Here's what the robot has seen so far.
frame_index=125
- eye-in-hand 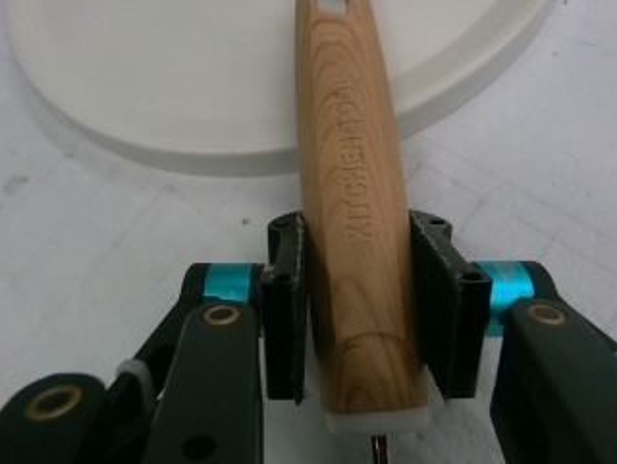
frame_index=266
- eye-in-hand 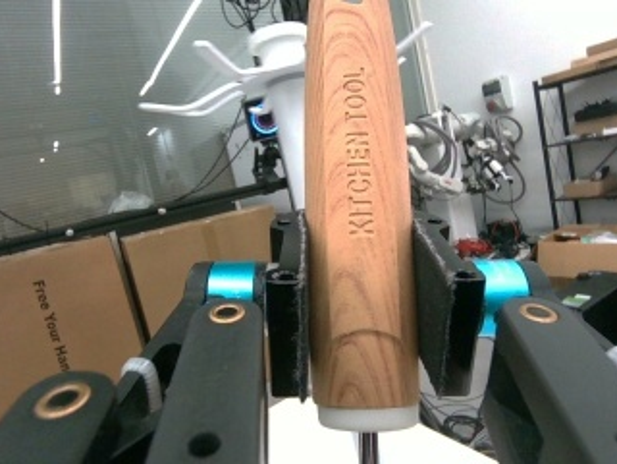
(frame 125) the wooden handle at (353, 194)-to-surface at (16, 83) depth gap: 7.1 centimetres
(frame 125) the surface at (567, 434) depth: 4.7 centimetres
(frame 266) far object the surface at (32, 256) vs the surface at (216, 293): the surface at (32, 256)
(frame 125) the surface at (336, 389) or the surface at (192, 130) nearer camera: the surface at (336, 389)
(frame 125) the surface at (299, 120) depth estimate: 10.3 centimetres
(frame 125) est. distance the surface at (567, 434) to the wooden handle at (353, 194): 5.2 centimetres
